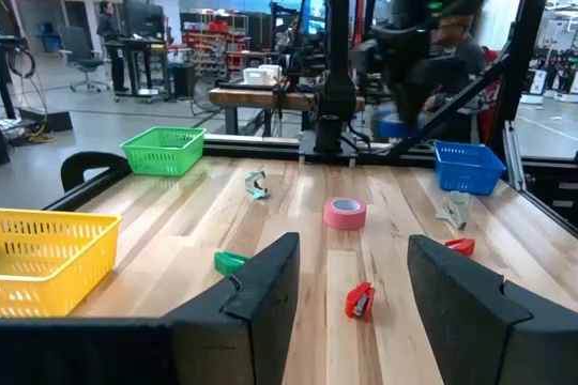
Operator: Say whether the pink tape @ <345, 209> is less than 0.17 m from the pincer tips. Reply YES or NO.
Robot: NO.
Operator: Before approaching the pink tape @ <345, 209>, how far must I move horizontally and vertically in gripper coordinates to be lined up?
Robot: Right: 0.018 m, then down: 0.137 m.
